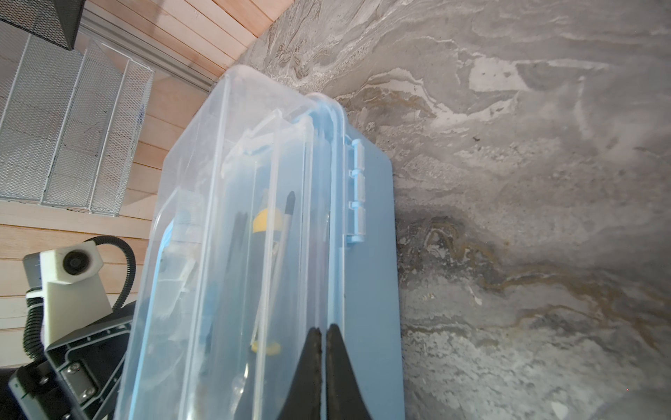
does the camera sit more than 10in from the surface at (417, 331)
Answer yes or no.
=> No
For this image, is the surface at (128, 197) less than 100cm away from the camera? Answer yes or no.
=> Yes
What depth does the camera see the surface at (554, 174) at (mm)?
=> 115mm
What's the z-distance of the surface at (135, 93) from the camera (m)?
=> 0.568m
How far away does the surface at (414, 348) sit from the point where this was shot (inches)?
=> 5.8in
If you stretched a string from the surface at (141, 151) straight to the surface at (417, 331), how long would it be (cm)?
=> 75.0cm
